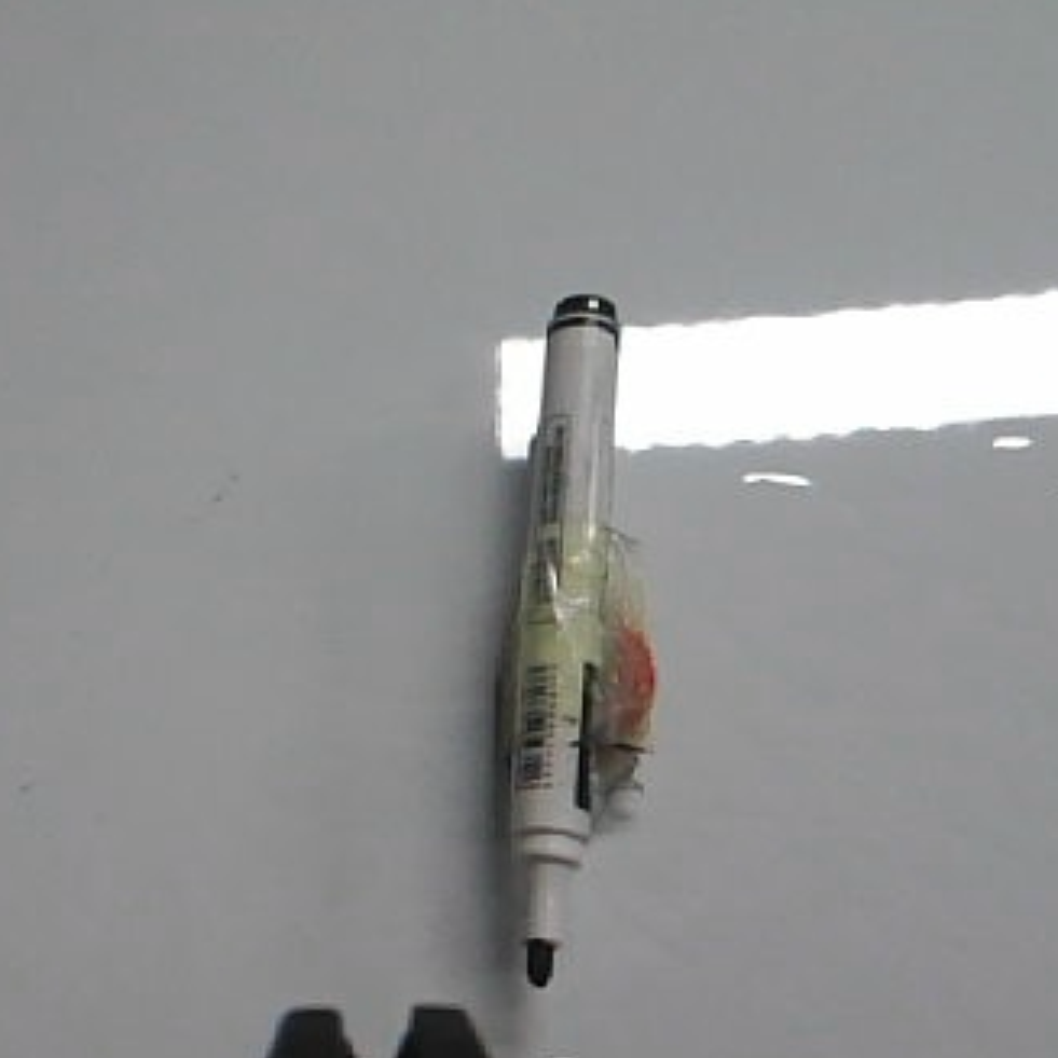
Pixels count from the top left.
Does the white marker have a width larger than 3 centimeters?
No

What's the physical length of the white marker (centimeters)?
About 13.2 centimeters

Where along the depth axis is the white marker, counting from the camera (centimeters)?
About 29.2 centimeters

